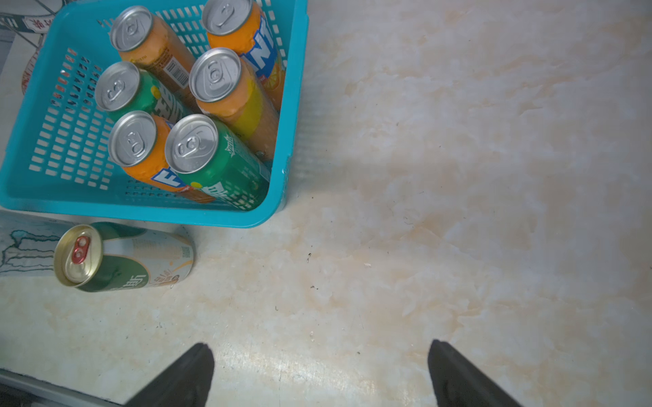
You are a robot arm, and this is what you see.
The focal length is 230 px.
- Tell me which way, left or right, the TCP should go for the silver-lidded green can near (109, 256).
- left
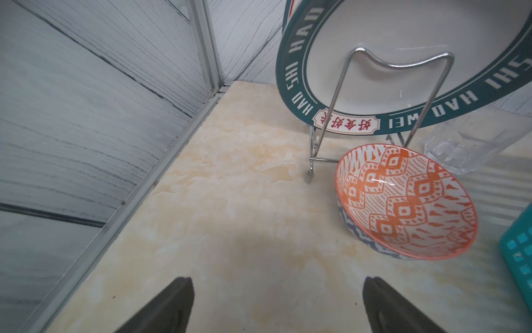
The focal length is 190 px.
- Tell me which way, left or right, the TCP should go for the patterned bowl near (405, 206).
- right
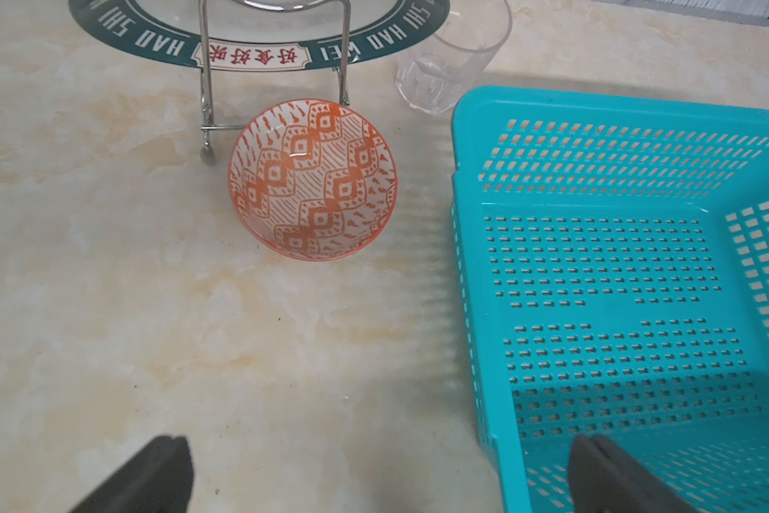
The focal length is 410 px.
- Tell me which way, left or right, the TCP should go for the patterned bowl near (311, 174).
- left
